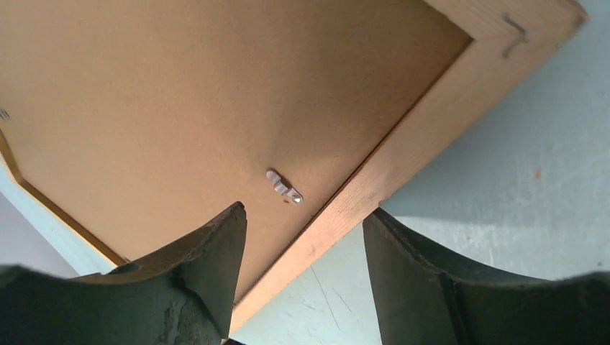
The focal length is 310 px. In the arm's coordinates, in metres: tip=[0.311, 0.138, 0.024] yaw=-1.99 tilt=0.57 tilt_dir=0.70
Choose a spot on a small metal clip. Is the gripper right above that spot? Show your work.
Small metal clip: pixel (285, 190)
Going straight down, the gripper lands at: (313, 197)
Gap right in the image ≈ -0.016 m
Gap up in the image ≈ -0.002 m
Image right, in the arm's axes = (cos(yaw), sin(yaw)) = (cos(-1.99), sin(-1.99)) = (-0.407, -0.913)
Image up, in the arm's axes = (-sin(yaw), cos(yaw)) = (0.913, -0.407)
Move = gap right × image right + gap up × image up = -0.016 × (-0.407, -0.913) + (-0.002) × (0.913, -0.407) = (0.005, 0.015) m
Goal = tip + move = (0.311, 0.138) + (0.005, 0.015) = (0.316, 0.153) m
Length of the move = √(0.005² + 0.015²) = 0.016 m
Lined up (within 0.02 m)? 0.016 < 0.02, so yes
